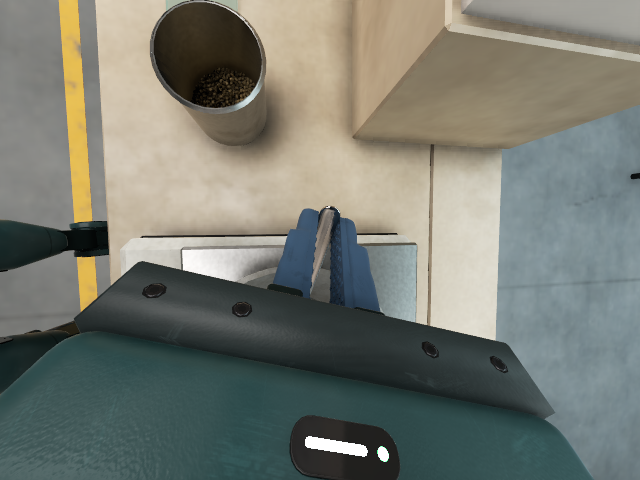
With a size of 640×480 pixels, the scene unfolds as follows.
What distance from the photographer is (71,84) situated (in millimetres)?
1059

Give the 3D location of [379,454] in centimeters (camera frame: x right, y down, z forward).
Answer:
(1.0, 3.6, 4.0)

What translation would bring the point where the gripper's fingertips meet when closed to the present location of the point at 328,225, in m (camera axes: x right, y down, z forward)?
(0.002, -0.001, -0.006)

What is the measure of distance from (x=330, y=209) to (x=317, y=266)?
0.148 ft

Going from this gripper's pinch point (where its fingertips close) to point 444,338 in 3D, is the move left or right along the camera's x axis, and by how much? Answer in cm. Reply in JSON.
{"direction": "right", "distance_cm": 3.3}

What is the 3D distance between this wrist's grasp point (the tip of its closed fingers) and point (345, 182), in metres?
0.233

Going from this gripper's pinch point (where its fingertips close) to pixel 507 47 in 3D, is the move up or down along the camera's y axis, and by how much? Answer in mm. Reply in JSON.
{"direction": "up", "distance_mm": 138}

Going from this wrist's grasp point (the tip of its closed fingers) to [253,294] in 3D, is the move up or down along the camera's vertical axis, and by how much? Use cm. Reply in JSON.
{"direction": "down", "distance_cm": 2.3}

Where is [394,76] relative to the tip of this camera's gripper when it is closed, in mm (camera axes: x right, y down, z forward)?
(70, -153, 80)

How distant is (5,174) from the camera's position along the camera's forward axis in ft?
3.393

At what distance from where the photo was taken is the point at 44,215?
106.8cm

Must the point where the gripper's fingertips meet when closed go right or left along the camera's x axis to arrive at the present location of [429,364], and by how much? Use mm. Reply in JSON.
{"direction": "right", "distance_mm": 24}

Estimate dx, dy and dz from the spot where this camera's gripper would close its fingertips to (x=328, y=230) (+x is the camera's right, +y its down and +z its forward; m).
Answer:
(0.002, 0.002, -0.004)

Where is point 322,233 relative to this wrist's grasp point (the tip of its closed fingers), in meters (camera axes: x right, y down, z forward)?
(-0.002, 0.004, -0.002)

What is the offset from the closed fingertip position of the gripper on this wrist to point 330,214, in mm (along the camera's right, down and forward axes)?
(3, -7, -12)

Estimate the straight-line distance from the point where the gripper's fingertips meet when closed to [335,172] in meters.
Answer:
0.234

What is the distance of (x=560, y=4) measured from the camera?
15.5cm

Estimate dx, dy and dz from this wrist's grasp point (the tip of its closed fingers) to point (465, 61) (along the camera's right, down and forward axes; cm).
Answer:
(11.6, -13.8, 4.1)
